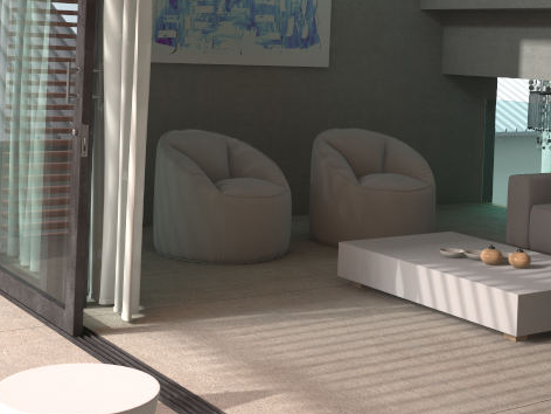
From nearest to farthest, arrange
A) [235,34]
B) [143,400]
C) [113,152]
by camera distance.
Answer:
[143,400] < [113,152] < [235,34]

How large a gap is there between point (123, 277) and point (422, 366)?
63.2 inches

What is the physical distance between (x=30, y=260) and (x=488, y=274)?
237 cm

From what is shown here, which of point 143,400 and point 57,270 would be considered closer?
point 143,400

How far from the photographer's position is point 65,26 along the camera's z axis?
5.01 m

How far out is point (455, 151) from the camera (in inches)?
376

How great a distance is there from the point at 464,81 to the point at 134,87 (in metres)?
5.08

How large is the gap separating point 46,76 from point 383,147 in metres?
3.29

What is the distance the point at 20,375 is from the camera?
3.23 m

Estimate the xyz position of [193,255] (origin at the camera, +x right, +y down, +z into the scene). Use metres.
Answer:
(-0.52, 0.30, 6.67)

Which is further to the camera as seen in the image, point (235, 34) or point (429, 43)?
point (429, 43)

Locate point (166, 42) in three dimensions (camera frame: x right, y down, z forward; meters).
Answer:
(-0.83, -1.23, 7.73)

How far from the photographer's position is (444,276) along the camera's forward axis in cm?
545

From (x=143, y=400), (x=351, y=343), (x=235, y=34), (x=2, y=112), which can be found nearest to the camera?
(x=143, y=400)

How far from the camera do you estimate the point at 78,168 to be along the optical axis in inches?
192

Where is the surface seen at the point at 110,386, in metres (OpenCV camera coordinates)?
(-0.48, 0.52, 3.16)

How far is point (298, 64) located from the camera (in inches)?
331

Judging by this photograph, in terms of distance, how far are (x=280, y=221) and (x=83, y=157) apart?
219cm

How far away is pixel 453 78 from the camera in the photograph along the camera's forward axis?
9420mm

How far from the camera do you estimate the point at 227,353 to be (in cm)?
481

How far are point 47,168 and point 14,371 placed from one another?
3.70 feet

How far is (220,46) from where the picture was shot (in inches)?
314

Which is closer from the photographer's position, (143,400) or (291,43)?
(143,400)
